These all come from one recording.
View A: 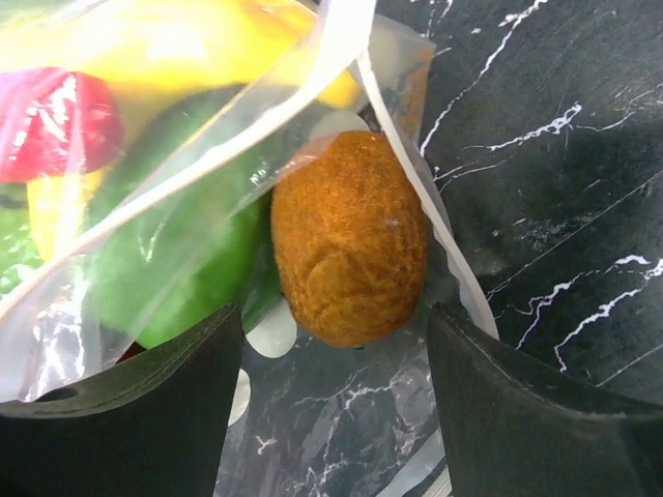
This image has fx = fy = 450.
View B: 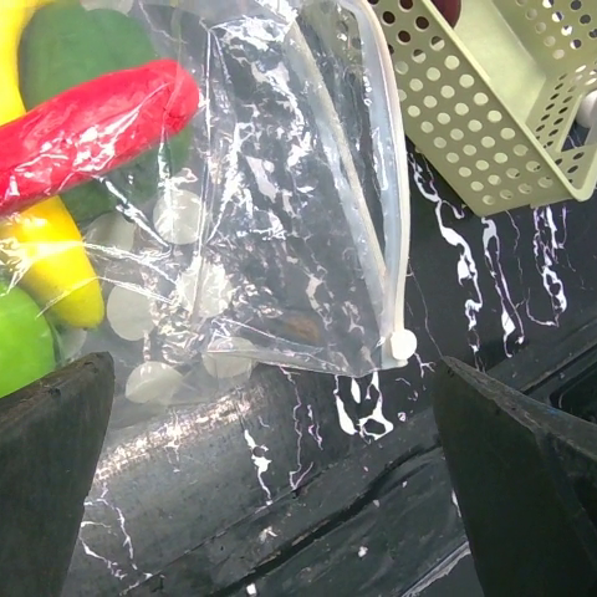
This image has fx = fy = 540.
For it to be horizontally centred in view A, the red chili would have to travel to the right.
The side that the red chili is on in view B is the left.
